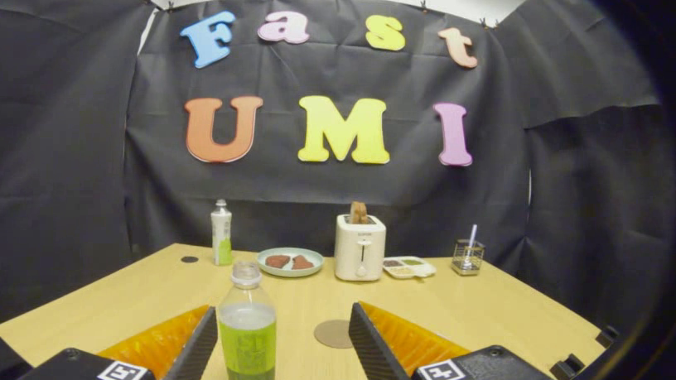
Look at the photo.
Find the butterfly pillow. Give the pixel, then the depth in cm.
Not in frame
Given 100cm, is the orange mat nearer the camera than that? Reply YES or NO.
Not in view
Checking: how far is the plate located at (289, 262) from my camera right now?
78cm
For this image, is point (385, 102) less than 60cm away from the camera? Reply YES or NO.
NO
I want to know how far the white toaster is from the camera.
66cm
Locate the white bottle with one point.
(220, 233)
